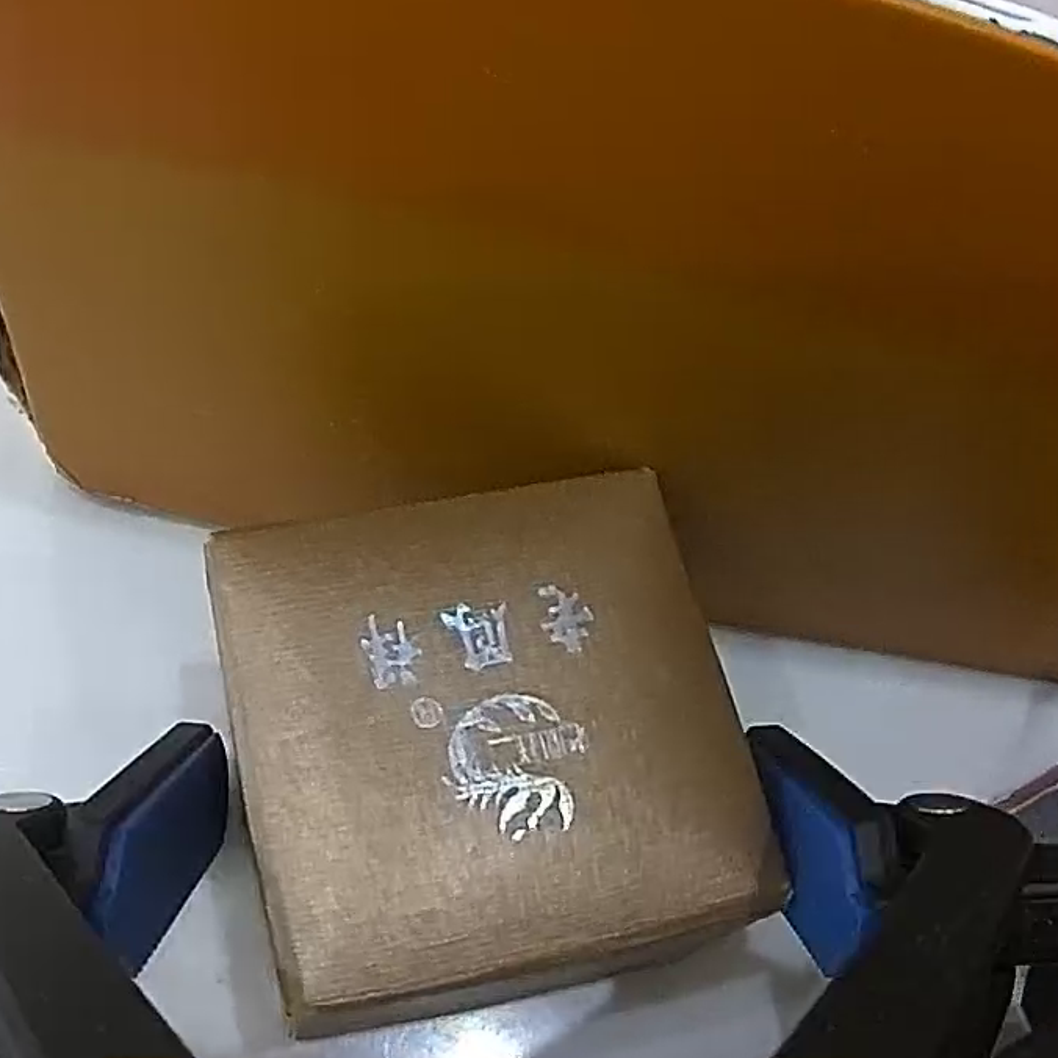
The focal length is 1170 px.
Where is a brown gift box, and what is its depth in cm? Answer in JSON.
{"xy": [493, 759], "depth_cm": 11.8}
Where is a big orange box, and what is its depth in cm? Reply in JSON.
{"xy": [363, 188], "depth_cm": 11.4}
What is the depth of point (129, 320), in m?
0.136
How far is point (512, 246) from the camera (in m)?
0.117
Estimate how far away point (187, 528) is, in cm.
18.1
